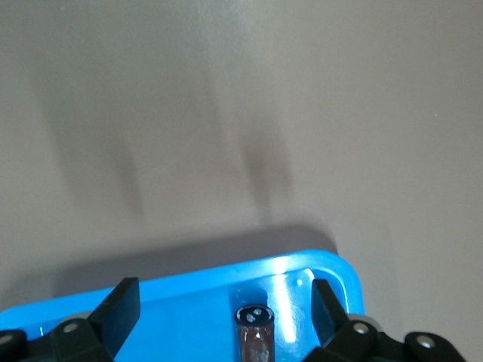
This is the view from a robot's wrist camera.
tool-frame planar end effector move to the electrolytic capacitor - Right: 1.7 centimetres, down: 4.4 centimetres
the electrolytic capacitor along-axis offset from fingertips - 3.4 centimetres
